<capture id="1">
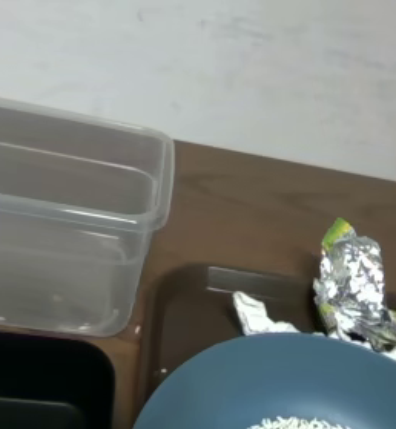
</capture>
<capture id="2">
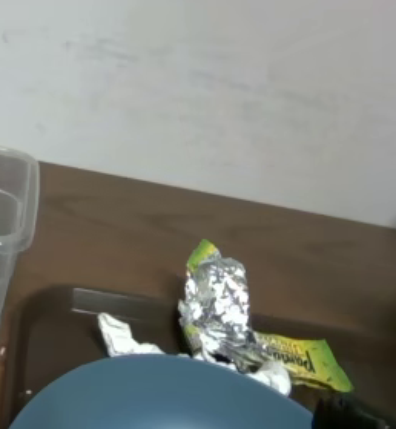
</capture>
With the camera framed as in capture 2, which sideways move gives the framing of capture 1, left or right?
left
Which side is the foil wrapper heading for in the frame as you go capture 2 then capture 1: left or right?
right
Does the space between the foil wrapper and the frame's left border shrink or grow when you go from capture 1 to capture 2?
shrink
